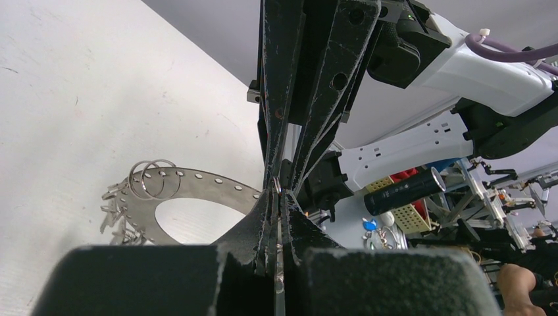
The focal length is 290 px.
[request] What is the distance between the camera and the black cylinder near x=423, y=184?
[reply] The camera is 73.5 cm from the black cylinder near x=423, y=184.
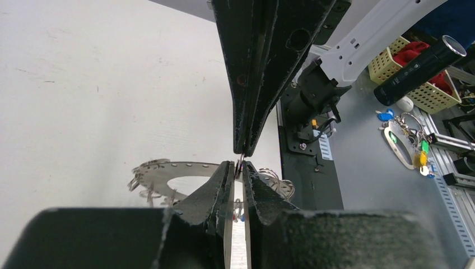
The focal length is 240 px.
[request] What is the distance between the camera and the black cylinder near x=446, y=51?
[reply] The camera is 56.9 cm from the black cylinder near x=446, y=51.
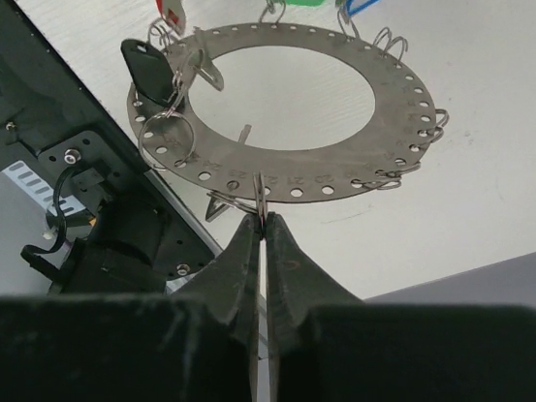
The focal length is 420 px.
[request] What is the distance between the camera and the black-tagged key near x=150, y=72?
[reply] The camera is 17.9 cm from the black-tagged key near x=150, y=72.
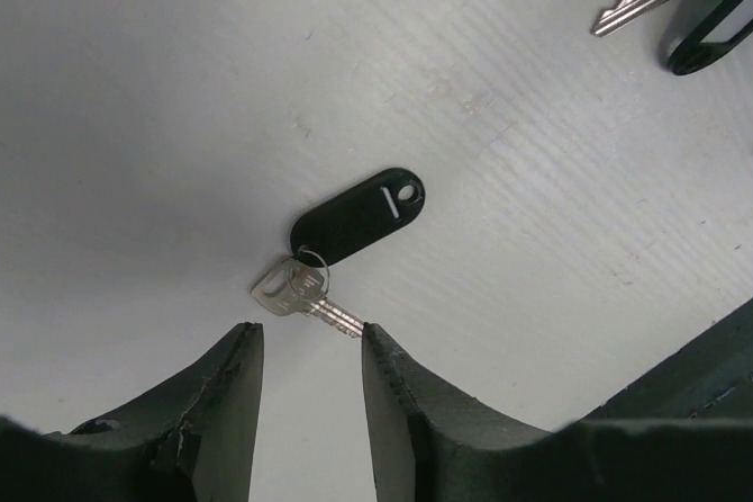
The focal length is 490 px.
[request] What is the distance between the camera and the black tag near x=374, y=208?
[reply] The camera is 16.2 cm from the black tag near x=374, y=208.
